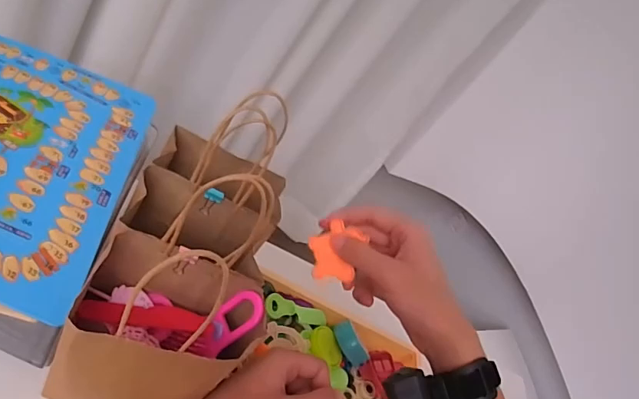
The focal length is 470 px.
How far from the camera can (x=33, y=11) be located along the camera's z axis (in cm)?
61.5

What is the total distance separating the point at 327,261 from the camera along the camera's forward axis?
413 mm

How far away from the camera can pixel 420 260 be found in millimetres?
378

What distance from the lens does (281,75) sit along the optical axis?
0.868 m

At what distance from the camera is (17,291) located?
251mm

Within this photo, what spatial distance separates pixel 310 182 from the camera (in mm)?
1184

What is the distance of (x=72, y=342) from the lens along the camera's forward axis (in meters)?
0.249

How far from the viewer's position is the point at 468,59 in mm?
986

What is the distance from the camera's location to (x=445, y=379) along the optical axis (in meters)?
0.349

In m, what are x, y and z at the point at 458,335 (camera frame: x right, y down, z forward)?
(0.116, 0.103, 0.359)
